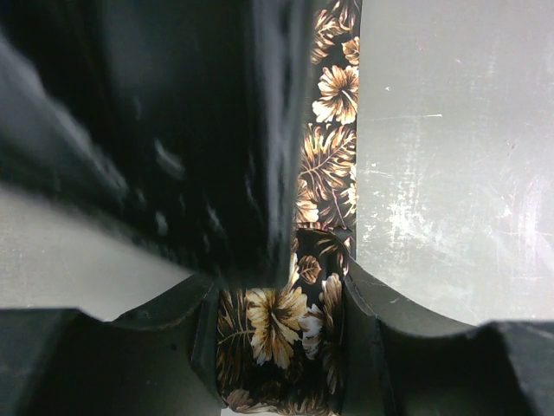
Q: Measure the gap from the fingertips to the fabric at (280, 359).
A: 5.0 cm
